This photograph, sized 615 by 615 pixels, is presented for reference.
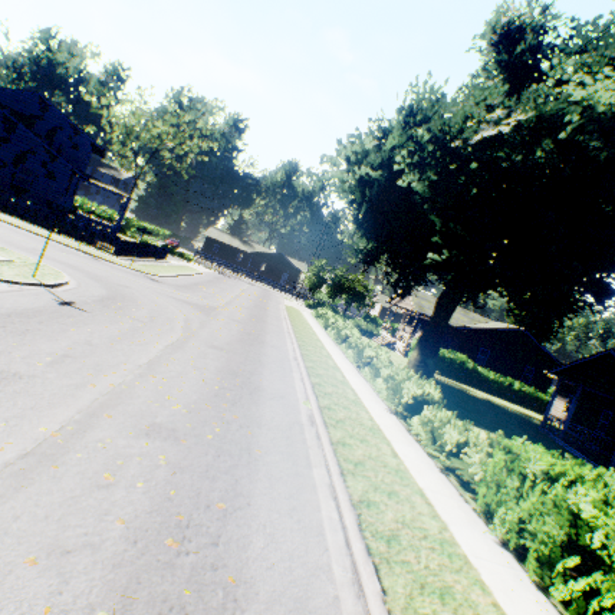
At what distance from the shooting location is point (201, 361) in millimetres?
13234

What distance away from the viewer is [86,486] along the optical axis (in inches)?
220

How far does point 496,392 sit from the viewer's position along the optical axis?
40191 mm

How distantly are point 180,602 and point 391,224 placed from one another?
22.7 m

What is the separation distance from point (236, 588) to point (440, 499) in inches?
228

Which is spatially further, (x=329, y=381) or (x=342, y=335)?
(x=342, y=335)

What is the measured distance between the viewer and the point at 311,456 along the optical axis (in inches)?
368

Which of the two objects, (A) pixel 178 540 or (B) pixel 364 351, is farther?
(B) pixel 364 351

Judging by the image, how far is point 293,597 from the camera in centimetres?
508

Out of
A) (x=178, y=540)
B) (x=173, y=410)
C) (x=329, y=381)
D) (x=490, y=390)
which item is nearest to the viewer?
(x=178, y=540)

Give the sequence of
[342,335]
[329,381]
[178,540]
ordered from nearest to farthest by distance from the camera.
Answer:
[178,540]
[329,381]
[342,335]

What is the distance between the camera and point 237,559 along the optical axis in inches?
210

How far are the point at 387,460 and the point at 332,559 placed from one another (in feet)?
15.5

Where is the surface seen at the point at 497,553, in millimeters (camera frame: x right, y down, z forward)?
(3270, 4216, 7882)

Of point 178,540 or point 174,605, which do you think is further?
point 178,540

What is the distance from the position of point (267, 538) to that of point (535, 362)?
4467 centimetres

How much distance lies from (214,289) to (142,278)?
1030cm

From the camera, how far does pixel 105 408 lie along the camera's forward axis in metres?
7.83

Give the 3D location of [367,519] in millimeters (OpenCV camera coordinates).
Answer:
(945, 3317, 7271)

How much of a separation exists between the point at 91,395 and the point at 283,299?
167ft

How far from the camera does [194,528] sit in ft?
18.3

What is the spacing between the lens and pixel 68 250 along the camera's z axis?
25258 millimetres

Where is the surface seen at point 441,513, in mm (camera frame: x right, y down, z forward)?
(2544, 3882, 8693)
